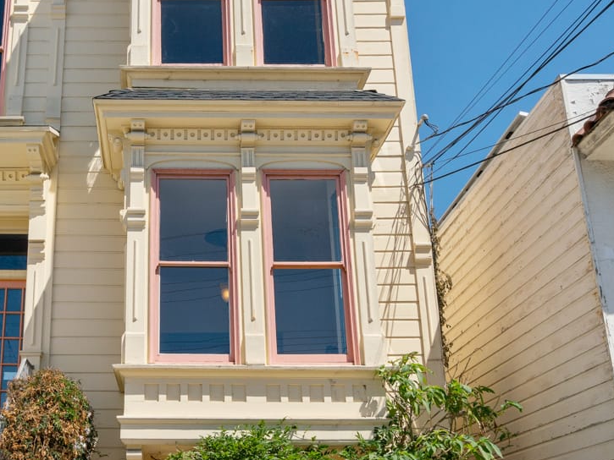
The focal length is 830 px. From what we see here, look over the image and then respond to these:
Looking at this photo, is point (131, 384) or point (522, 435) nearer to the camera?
point (131, 384)

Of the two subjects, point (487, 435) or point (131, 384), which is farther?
point (487, 435)

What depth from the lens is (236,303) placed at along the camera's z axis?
886 centimetres

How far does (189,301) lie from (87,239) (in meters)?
1.88

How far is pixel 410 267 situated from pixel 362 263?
4.40 feet

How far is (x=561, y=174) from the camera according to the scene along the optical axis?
30.3ft

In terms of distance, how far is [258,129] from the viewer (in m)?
9.50

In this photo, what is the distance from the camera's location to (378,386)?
28.5 feet

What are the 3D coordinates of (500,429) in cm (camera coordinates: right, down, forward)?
(204, 218, 955)

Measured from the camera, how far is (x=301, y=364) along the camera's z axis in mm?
8789

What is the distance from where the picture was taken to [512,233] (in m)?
10.5

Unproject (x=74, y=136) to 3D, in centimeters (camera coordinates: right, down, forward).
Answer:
(-301, -121, 1042)

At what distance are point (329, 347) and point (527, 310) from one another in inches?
97.1

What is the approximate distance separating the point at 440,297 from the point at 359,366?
12.9 feet

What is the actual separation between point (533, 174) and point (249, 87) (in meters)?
3.35

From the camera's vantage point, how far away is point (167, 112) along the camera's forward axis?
9.15m

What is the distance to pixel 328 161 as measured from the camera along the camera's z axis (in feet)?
31.4

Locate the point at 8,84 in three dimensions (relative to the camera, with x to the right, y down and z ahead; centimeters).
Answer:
(-393, -193, 1050)

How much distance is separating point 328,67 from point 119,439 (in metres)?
4.89

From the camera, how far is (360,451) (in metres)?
8.38
